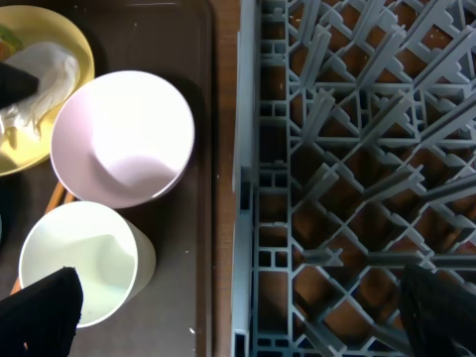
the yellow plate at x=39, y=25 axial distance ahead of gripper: 29.3cm
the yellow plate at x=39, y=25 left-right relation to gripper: left
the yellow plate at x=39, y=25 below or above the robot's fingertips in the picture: above
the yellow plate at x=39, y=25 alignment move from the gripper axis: left: 20.3cm, then up: 7.7cm
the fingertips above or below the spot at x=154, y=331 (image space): above
